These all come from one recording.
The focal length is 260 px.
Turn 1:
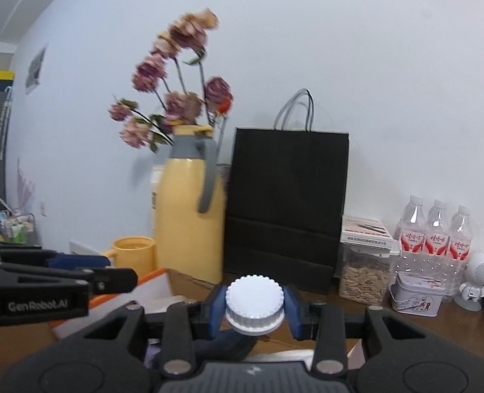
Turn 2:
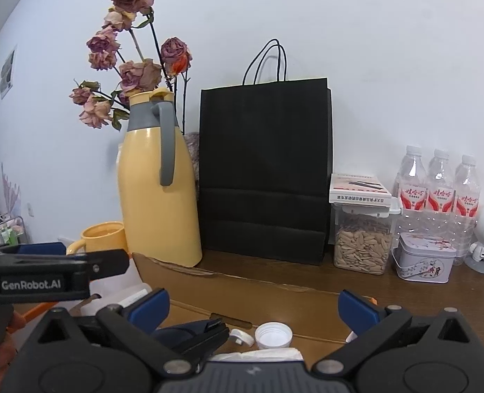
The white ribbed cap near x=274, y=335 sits 25 centimeters from the camera.
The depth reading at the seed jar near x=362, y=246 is 39 centimeters.
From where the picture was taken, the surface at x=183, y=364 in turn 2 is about 5 centimeters away.
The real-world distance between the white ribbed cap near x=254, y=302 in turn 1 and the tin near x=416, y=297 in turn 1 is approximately 44 centimeters.
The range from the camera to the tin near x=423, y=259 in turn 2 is 34 centimeters.
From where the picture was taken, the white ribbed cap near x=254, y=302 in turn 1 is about 13 centimeters away.
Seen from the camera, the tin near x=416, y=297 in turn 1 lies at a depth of 39 centimeters.
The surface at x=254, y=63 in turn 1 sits 64 centimeters from the camera.
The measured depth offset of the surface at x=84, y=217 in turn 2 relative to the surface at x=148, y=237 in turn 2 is 51 centimeters.
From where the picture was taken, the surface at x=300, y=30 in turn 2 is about 47 centimeters away.
